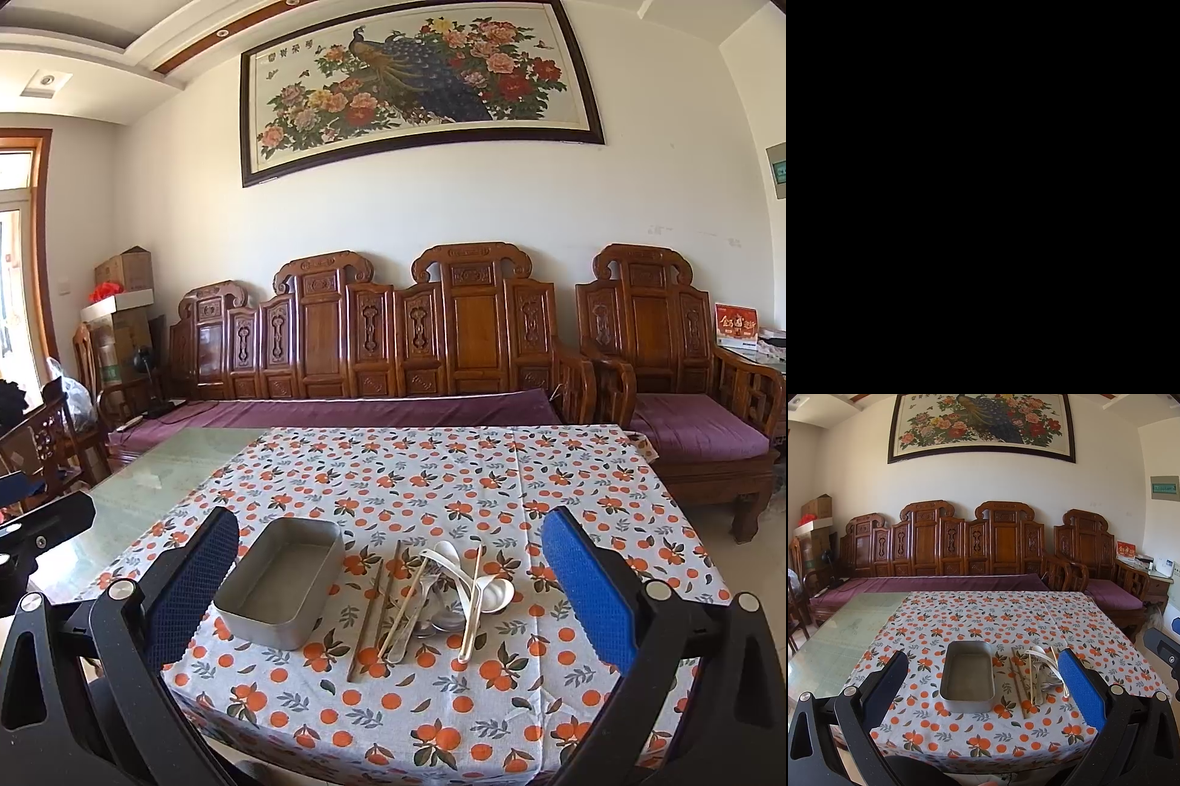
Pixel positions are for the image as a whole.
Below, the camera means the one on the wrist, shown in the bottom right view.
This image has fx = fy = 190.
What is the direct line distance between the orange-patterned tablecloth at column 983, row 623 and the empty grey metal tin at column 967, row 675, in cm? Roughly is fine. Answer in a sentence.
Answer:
The distance of the orange-patterned tablecloth at column 983, row 623 from the empty grey metal tin at column 967, row 675 is about 27 centimeters.
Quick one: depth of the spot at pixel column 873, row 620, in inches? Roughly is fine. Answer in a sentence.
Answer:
Measured from the camera, the spot at pixel column 873, row 620 is 28 inches away.
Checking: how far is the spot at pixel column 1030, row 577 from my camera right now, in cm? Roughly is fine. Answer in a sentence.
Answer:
The spot at pixel column 1030, row 577 appears at a camera distance of 151 centimeters.
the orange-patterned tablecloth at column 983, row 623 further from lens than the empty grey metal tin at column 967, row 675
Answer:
yes
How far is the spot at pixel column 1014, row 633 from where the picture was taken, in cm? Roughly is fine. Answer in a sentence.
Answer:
Measured from the camera, the spot at pixel column 1014, row 633 is 65 centimeters away.
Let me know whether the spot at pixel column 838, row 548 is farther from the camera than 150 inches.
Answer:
no
